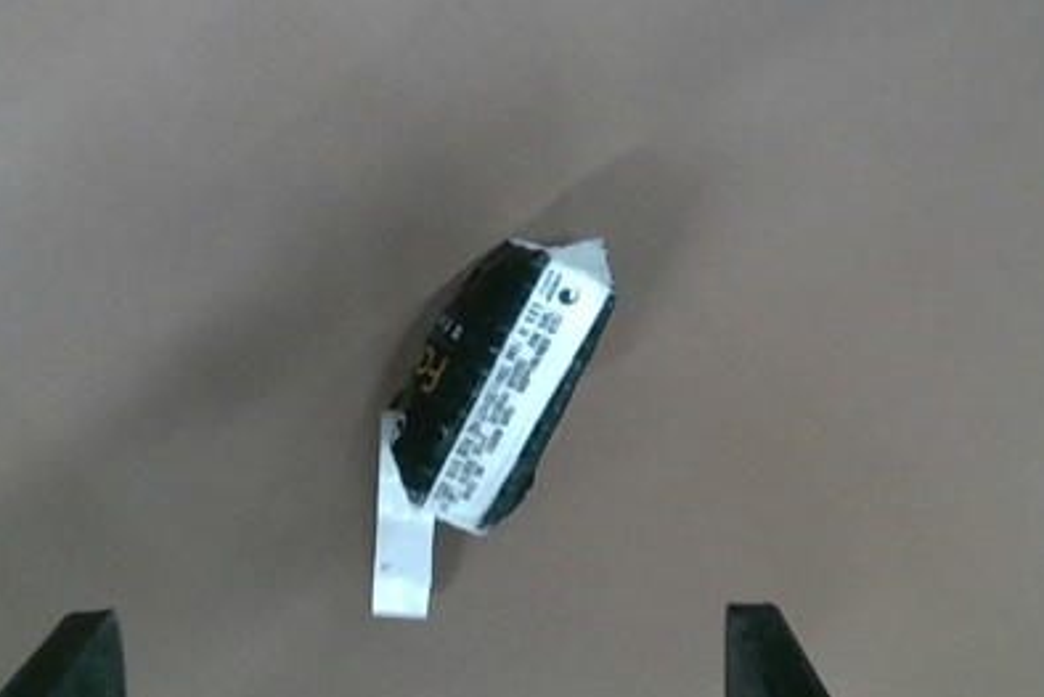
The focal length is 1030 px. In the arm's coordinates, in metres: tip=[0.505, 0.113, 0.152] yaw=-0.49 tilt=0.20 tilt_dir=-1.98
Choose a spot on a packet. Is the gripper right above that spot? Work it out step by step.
Packet: pixel (499, 382)
Spot straight below the gripper: (442, 312)
Error right in the image ≈ 0.015 m
Error up in the image ≈ -0.010 m
Image right, in the arm's axes = (cos(yaw), sin(yaw)) = (cos(-0.49), sin(-0.49)) = (0.882, -0.471)
Image up, in the arm's axes = (-sin(yaw), cos(yaw)) = (0.471, 0.882)
Move = error right * image right + error up * image up = 0.015 * (0.882, -0.471) + (-0.010) * (0.471, 0.882) = (0.009, -0.016) m
Target = tip + move = (0.505, 0.113) + (0.009, -0.016) = (0.514, 0.097) m
Distance to move = sqrt(0.009^2 + (-0.016)^2) = 0.018 m
Lined up (within 0.02 m)? 0.018 < 0.02, so yes
